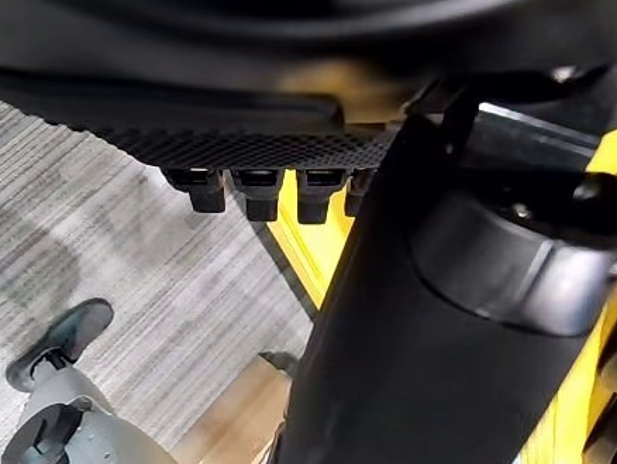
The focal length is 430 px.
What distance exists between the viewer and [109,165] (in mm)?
615

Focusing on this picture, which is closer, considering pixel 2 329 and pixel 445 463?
pixel 445 463

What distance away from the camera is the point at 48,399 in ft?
1.645

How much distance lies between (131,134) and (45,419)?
1.432 ft

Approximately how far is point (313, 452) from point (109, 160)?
0.630m

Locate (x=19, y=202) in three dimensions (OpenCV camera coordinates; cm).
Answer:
(-39.0, -4.0, 56.3)

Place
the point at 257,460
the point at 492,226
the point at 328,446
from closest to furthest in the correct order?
the point at 492,226, the point at 328,446, the point at 257,460

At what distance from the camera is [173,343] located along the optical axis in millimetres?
768

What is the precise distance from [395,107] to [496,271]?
0.028 metres

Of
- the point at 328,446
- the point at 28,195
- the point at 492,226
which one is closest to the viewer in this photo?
the point at 492,226

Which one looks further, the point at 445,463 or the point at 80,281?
the point at 80,281

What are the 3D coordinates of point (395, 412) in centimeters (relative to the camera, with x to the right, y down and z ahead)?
(1.2, 2.6, 6.0)

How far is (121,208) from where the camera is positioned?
642 millimetres

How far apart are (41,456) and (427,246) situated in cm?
45.0

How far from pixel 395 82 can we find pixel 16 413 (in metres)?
0.798

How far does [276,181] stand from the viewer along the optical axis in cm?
15.1

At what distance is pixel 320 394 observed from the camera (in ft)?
0.218

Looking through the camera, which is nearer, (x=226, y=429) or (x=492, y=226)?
(x=492, y=226)

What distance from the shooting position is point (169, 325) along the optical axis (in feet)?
2.469

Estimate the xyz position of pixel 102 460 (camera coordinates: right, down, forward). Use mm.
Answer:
(-157, 174, 313)

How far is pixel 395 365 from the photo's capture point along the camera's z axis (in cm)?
5.7

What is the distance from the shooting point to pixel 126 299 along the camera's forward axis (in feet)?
2.250

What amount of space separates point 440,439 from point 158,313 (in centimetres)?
73.5
